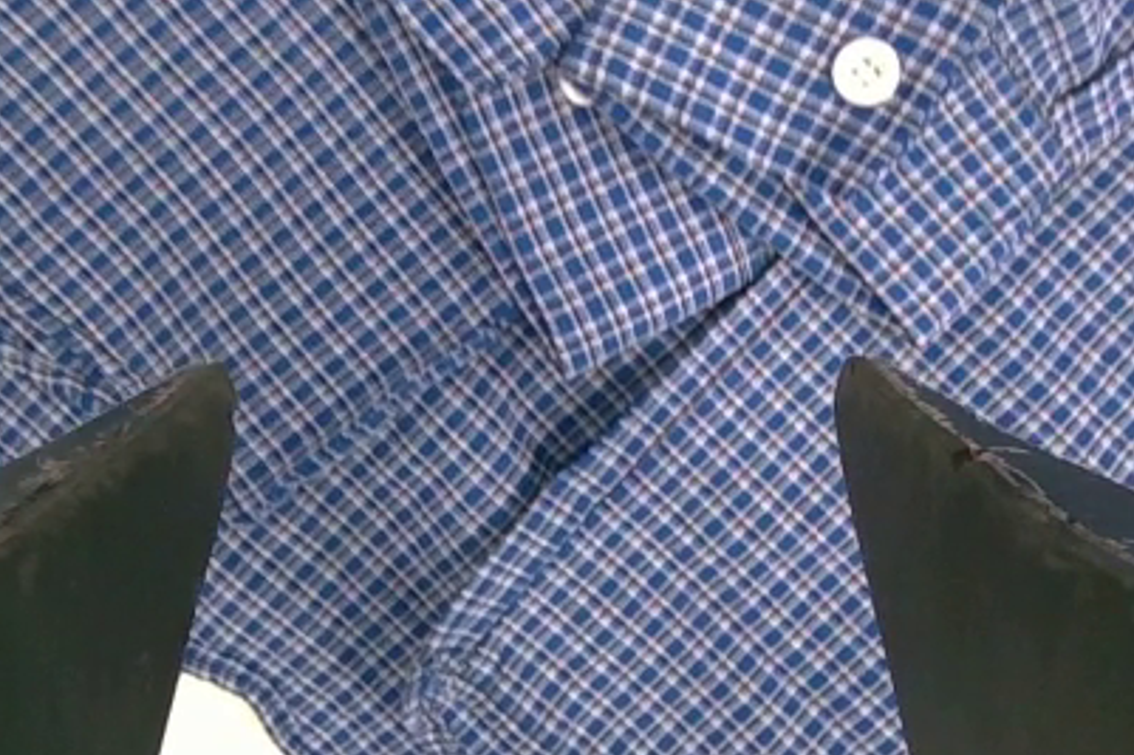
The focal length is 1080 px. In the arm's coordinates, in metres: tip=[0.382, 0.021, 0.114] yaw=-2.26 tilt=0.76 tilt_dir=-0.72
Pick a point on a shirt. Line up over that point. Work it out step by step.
Shirt: at (210, 46)
Going straight down, the gripper lands at: (532, 288)
Offset right in the picture ≈ -0.069 m
Offset up in the picture ≈ 0.052 m
Picture right, in the arm's axes = (cos(yaw), sin(yaw)) = (cos(-2.26), sin(-2.26)) = (-0.636, -0.772)
Picture up, in the arm's axes = (-sin(yaw), cos(yaw)) = (0.772, -0.636)
Move = offset right × picture right + offset up × picture up = -0.069 × (-0.636, -0.772) + 0.052 × (0.772, -0.636) = (0.084, 0.020) m
Target = tip + move = (0.382, 0.021) + (0.084, 0.020) = (0.466, 0.041) m
Length of the move = √(0.084² + 0.020²) = 0.086 m
Lined up already (within 0.02 m)? 0.086 ≥ 0.02, so no
